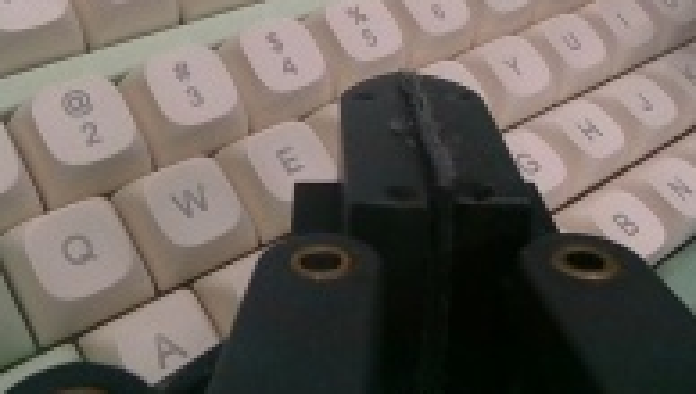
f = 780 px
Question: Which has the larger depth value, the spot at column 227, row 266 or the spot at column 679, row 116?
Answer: the spot at column 679, row 116

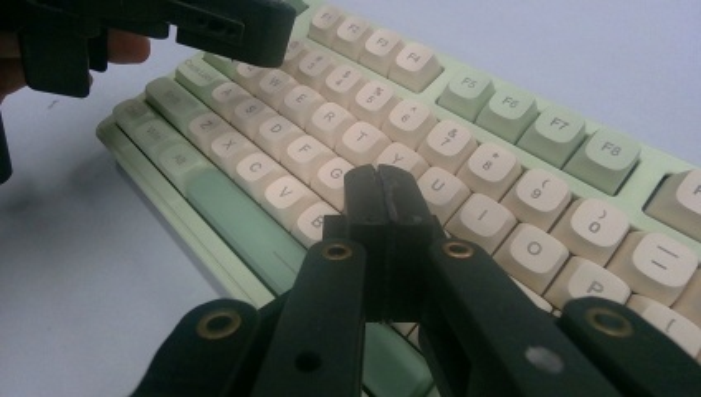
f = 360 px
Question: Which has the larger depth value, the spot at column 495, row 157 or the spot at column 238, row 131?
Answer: the spot at column 238, row 131

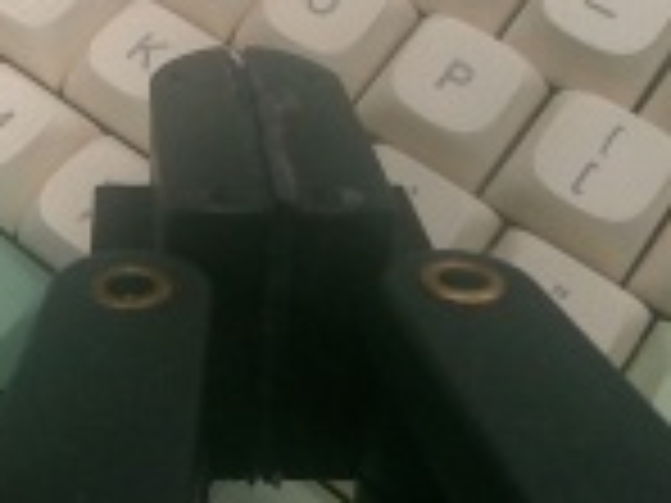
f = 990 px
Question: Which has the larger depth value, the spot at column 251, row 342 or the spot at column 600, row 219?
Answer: the spot at column 600, row 219

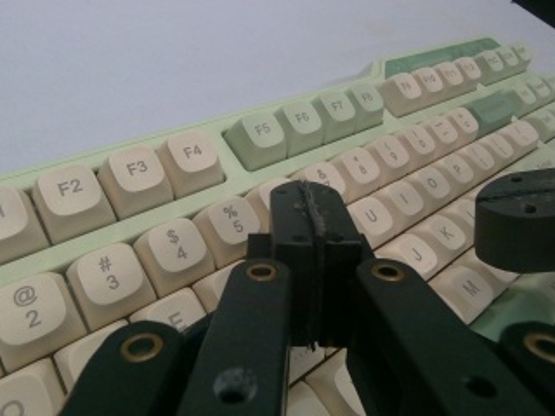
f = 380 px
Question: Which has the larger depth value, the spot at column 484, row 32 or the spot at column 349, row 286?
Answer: the spot at column 484, row 32

